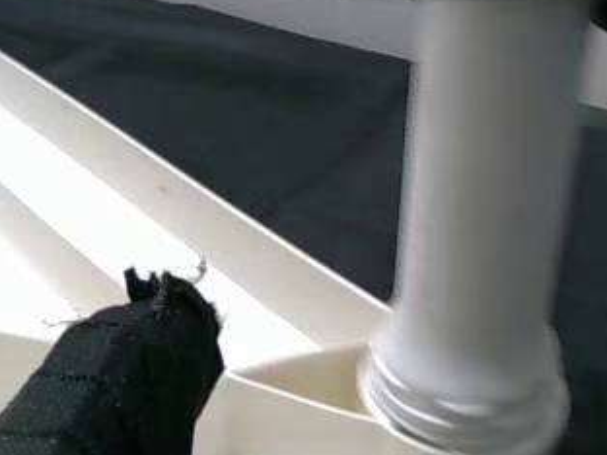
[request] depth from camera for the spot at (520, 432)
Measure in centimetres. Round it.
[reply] 22 cm.
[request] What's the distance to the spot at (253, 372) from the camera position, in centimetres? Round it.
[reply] 24 cm.
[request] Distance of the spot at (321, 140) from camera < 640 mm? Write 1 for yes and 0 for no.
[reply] 1
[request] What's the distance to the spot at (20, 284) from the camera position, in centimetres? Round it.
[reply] 35 cm.
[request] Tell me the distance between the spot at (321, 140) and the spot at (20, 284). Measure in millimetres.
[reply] 193 mm.
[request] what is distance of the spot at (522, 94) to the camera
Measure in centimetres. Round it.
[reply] 18 cm.
